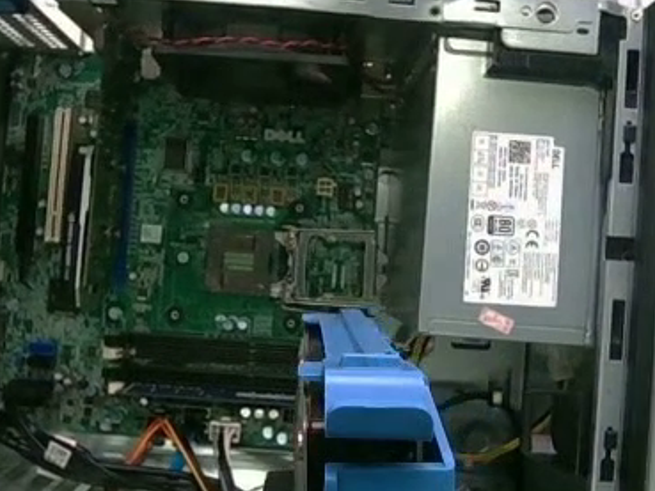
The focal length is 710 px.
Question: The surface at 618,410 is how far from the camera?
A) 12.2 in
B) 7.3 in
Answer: A

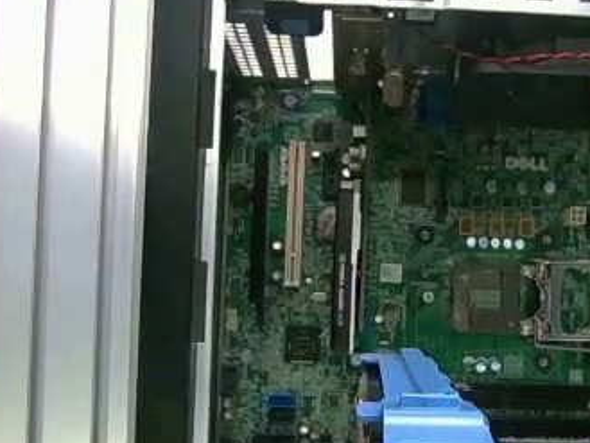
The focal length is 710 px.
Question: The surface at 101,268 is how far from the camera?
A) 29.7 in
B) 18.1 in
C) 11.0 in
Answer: B

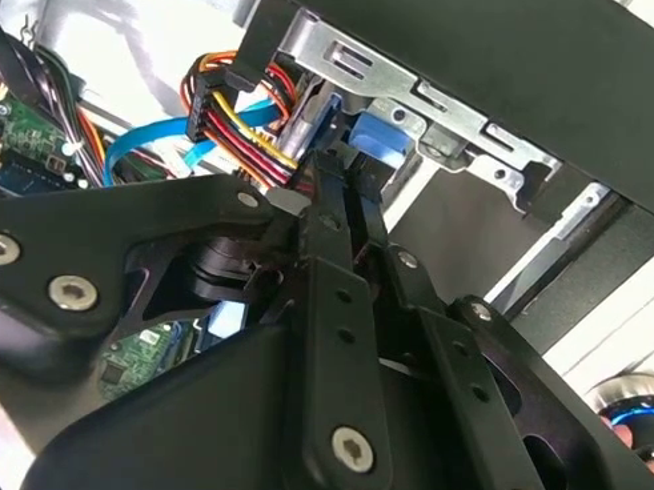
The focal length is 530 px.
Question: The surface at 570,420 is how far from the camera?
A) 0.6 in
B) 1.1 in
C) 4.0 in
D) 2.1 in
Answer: C

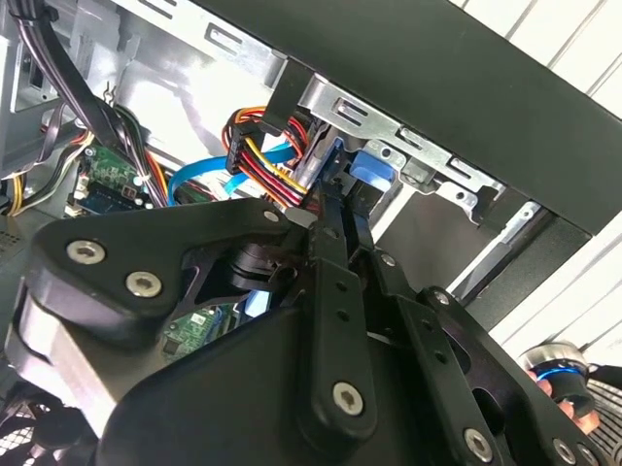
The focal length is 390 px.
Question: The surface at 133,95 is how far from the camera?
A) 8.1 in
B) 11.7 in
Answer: B

